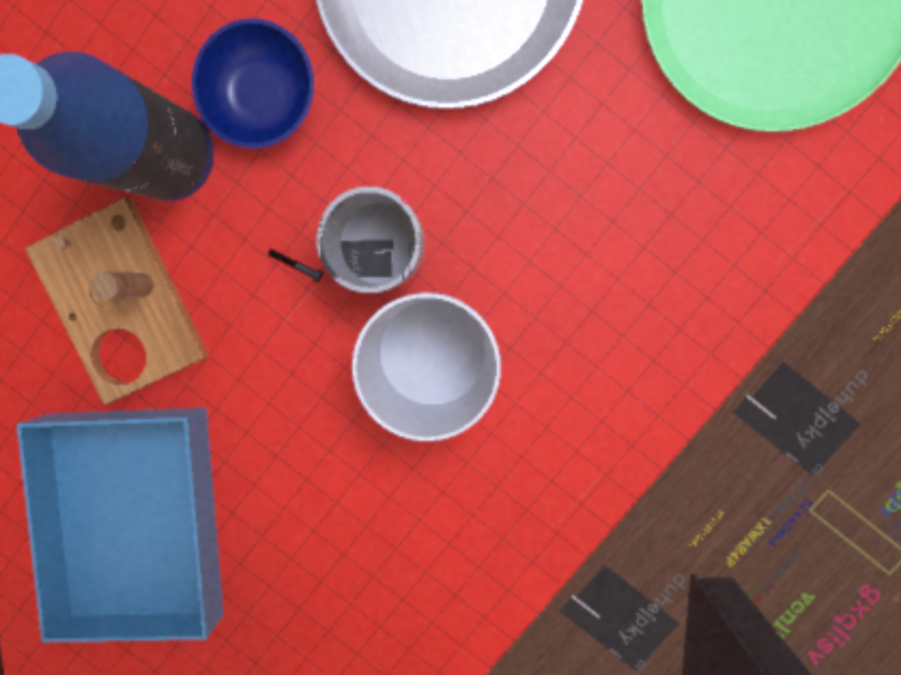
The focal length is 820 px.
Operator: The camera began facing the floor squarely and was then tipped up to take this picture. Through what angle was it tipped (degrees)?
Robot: 5
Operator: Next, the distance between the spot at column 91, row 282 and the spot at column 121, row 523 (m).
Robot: 0.189
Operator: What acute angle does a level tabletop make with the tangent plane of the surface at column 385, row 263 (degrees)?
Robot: 0
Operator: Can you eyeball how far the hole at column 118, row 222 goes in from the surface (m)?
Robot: 0.009
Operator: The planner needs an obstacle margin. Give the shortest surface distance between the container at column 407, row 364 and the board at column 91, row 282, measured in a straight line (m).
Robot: 0.118
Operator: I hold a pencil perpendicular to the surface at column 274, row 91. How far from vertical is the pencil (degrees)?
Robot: 0
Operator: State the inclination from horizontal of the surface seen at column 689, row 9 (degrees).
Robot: 0
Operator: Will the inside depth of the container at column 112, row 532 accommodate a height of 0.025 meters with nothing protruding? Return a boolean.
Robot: True
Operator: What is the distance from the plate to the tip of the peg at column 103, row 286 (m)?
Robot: 0.059
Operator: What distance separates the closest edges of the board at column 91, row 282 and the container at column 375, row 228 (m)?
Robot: 0.113
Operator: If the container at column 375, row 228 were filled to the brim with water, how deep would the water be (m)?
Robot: 0.068
